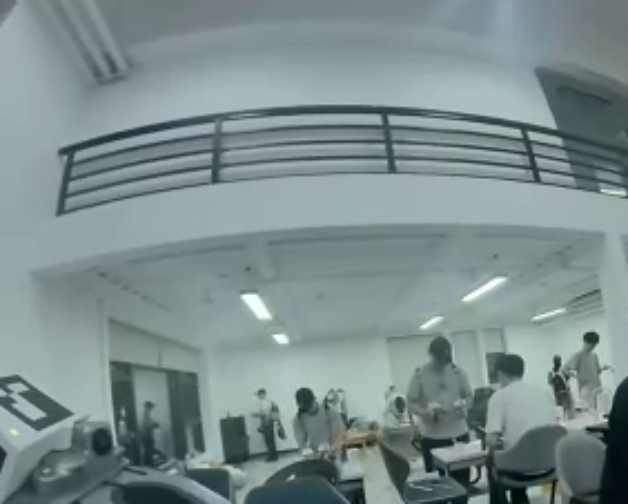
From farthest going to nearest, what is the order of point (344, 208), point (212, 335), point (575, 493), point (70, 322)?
point (212, 335)
point (70, 322)
point (344, 208)
point (575, 493)

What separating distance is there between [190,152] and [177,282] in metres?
1.736

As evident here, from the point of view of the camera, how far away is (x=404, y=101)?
12.758 feet

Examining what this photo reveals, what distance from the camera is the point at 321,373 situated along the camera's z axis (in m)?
6.630

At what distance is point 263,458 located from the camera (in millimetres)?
6154

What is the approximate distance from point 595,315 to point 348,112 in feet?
21.095

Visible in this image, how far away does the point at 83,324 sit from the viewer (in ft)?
11.859

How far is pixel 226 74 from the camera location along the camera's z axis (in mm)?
4091

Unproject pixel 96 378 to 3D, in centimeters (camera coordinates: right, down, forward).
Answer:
(-266.8, 131.6, 360.9)

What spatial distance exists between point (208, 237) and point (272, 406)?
4734mm

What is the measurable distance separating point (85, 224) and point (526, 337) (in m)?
7.775

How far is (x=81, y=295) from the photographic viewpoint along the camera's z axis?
12.118ft

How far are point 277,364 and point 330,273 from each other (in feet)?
10.732

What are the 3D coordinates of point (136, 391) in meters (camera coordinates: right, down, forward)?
(-2.835, 1.969, 4.746)

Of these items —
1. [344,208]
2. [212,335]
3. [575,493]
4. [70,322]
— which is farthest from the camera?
[212,335]

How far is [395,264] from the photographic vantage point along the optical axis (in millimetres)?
4157

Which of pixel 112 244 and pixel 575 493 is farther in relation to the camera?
pixel 112 244

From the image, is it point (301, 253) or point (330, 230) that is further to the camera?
point (301, 253)

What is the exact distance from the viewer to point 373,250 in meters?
3.739

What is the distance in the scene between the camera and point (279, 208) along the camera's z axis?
115.22 inches

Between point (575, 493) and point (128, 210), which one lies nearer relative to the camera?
point (575, 493)

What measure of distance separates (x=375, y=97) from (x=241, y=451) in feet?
21.866

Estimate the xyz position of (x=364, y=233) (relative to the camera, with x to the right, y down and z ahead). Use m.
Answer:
(0.433, -0.174, 3.008)
